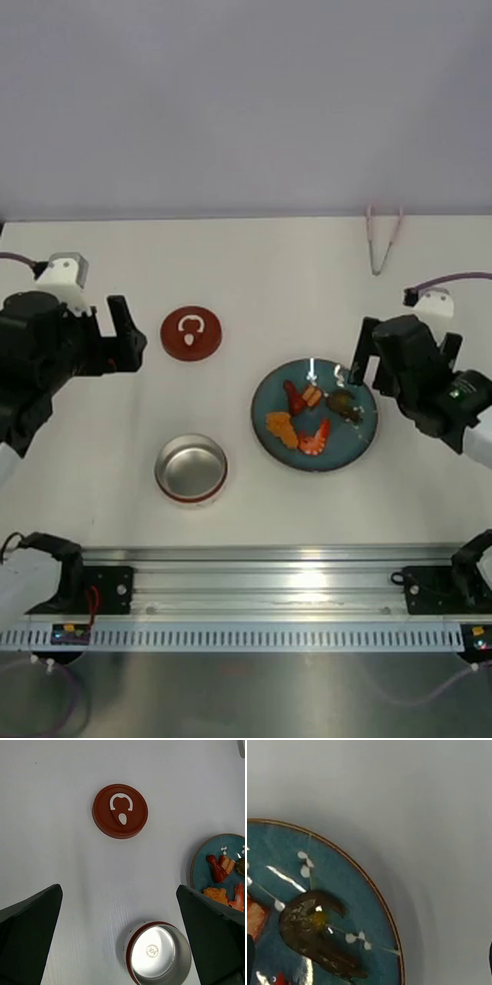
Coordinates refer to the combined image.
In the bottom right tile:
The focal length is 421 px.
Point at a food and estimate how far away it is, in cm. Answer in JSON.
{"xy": [315, 935], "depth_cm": 28.8}
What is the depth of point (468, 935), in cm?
29.3
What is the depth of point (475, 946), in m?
0.29
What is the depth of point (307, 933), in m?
0.29
